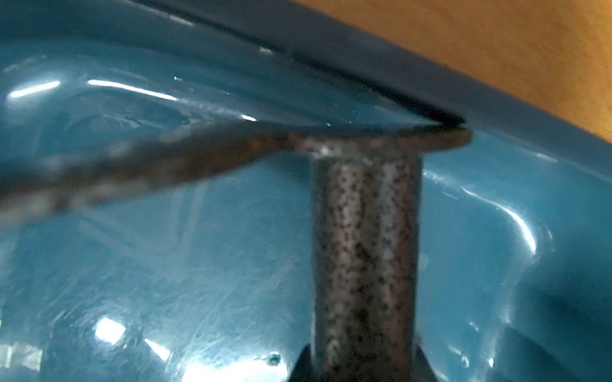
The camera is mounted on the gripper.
Compute the norm of the vector from the spot at (x=55, y=378) to the spot at (x=149, y=96). (in mm)
=> 97 mm.
does the spot at (x=149, y=96) sit closer to the lens than the spot at (x=381, y=373) does
=> No.
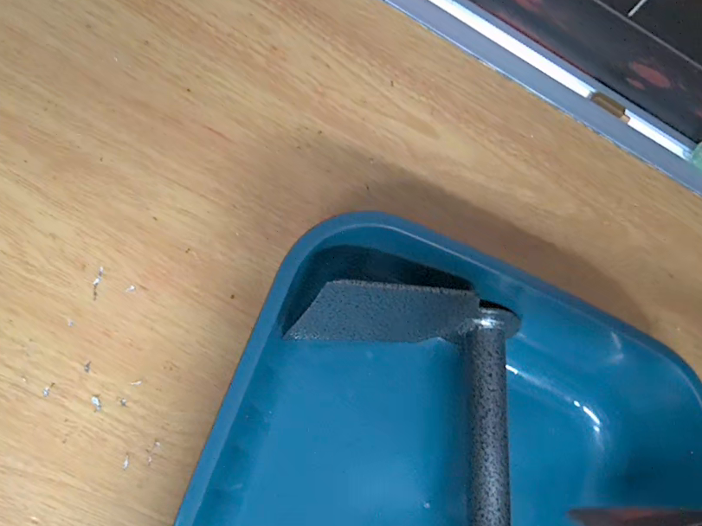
Compute the norm of the vector from the spot at (x=622, y=341) to the spot at (x=331, y=60). (in mm)
=> 246 mm.
does the spot at (x=200, y=485) sit closer to the lens than the spot at (x=354, y=233) does
=> Yes.
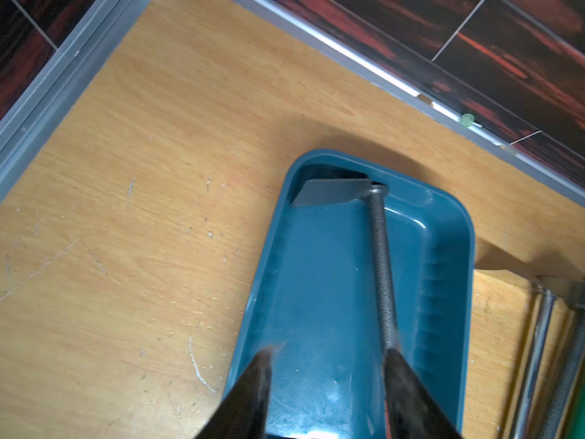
Compute the norm of the vector from the spot at (x=223, y=379) to the spot at (x=74, y=137). (in mm)
=> 317 mm.
does the spot at (x=168, y=19) sit closer to the lens than the spot at (x=223, y=379) does
=> No.
